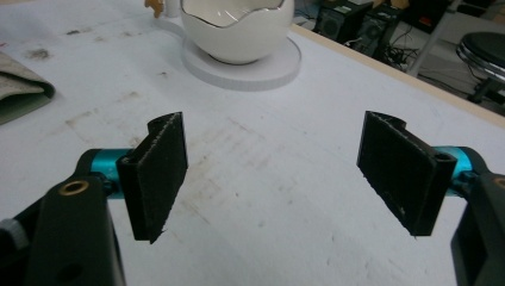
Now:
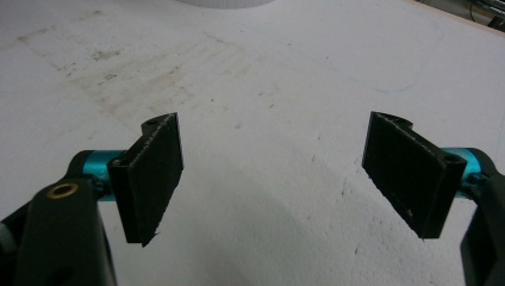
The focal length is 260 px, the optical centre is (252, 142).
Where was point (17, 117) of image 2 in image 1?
hidden
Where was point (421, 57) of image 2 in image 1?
hidden
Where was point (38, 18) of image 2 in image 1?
[83, 100]
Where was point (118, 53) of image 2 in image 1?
hidden
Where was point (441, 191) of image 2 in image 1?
on the gripper
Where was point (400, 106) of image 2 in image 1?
hidden
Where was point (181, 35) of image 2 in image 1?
[208, 120]
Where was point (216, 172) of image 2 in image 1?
[242, 275]
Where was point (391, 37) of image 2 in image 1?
hidden
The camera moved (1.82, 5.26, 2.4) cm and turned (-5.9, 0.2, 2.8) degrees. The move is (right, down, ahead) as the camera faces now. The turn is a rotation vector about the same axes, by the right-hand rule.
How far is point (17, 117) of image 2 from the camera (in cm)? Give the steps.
Same point in image 1: hidden, so can't triangulate
Depth ≈ 16.7 cm
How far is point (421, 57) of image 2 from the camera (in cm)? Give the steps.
Same point in image 1: hidden, so can't triangulate
Depth ≈ 25.4 cm
